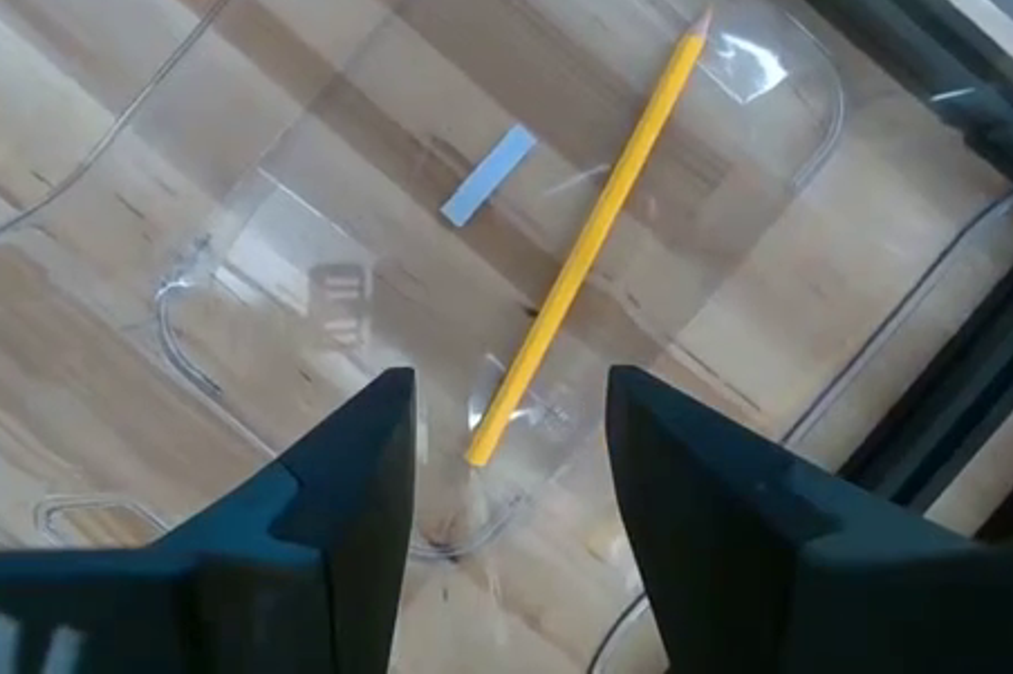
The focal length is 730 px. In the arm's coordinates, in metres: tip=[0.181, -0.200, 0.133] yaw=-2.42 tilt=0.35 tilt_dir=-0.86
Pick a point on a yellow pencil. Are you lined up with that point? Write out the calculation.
Yellow pencil: at (693, 43)
Where the gripper would land: (481, 321)
Offset right in the image ≈ 0.074 m
Offset up in the image ≈ 0.098 m
Image right, in the arm's axes = (cos(yaw), sin(yaw)) = (cos(-2.42), sin(-2.42)) = (-0.751, -0.661)
Image up, in the arm's axes = (-sin(yaw), cos(yaw)) = (0.661, -0.751)
Move = offset right × image right + offset up × image up = 0.074 × (-0.751, -0.661) + 0.098 × (0.661, -0.751) = (0.009, -0.123) m
New position = tip + move = (0.181, -0.200) + (0.009, -0.123) = (0.190, -0.323) m
Length of the move = √(0.009² + (-0.123)²) = 0.123 m
Lined up (within 0.02 m)? 0.123 ≥ 0.02, so no
